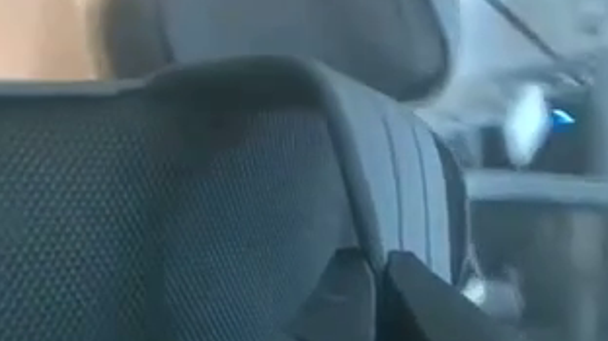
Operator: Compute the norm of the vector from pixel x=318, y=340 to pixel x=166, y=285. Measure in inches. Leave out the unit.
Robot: 1.8
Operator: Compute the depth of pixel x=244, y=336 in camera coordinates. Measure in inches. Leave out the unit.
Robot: 4.5
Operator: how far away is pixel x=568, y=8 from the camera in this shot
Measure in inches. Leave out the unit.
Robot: 150.3
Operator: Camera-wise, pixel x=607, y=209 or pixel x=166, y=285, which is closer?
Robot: pixel x=166, y=285
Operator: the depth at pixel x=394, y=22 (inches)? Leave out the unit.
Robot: 10.7
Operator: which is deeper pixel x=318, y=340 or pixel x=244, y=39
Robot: pixel x=244, y=39
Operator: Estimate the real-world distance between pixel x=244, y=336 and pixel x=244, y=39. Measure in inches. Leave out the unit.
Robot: 7.5
